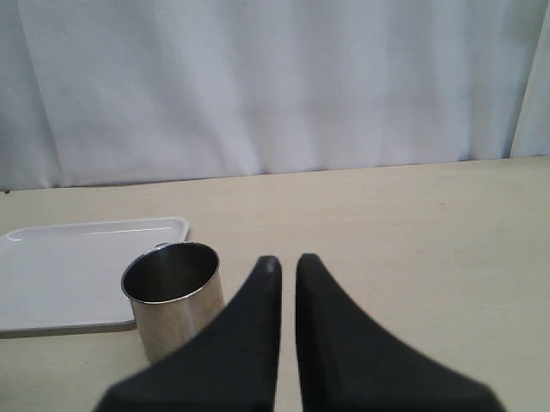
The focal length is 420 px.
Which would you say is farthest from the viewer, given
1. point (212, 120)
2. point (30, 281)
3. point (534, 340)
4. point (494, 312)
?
point (212, 120)

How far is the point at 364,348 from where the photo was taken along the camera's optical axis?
0.070m

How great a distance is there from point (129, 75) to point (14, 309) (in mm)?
367

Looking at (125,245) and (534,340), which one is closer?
(534,340)

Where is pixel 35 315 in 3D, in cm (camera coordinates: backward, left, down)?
(-44.6, 24.9, 13.1)

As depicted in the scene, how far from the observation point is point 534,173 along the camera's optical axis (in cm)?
63.9

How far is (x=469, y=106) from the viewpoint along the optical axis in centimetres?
66.1

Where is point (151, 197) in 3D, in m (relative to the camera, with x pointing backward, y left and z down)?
(-0.681, 0.197, 0.013)

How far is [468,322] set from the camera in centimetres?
38.4

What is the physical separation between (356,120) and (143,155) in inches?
14.13

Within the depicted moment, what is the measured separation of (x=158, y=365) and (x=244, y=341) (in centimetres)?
1.5

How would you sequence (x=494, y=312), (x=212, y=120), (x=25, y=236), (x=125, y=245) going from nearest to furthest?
(x=494, y=312) → (x=125, y=245) → (x=25, y=236) → (x=212, y=120)

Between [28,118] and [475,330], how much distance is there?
27.69 inches

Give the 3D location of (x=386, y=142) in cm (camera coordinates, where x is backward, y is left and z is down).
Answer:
(-69.1, -18.2, -7.7)

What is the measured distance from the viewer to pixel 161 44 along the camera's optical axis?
632 millimetres

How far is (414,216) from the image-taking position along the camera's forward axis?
0.558 meters

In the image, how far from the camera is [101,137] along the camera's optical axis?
0.707 m

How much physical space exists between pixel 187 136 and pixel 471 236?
446 millimetres

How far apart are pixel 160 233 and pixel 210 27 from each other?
11.98 inches

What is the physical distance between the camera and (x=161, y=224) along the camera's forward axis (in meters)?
0.584

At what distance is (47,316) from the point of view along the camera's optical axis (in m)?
0.444

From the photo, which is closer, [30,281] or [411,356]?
[411,356]

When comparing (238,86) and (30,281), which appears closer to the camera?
(30,281)
